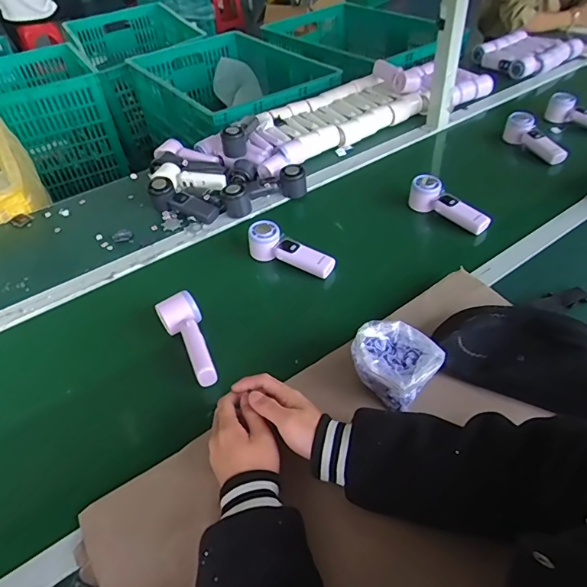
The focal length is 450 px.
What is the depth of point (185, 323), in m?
0.652
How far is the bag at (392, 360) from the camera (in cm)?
60.1
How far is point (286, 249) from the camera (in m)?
0.790
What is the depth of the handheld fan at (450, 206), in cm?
91.0
